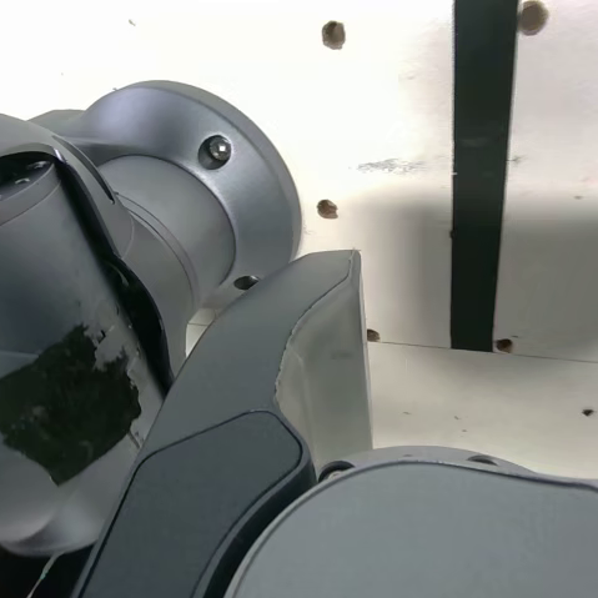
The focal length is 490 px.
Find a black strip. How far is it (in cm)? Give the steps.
Location: (485, 174)
Edge pixels: (454, 175), (506, 176)
Size in pixels = sqrt((506 - 454)**2 + (176 - 175)**2) = 52 px
Physical size ~ 1.9 cm
Distance = focal length * physical size / size in pixels = 490 * 1.9 / 52 = 17.9 cm
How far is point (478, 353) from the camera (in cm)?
23.7
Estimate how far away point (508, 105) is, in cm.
16.8
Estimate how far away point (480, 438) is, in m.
0.274
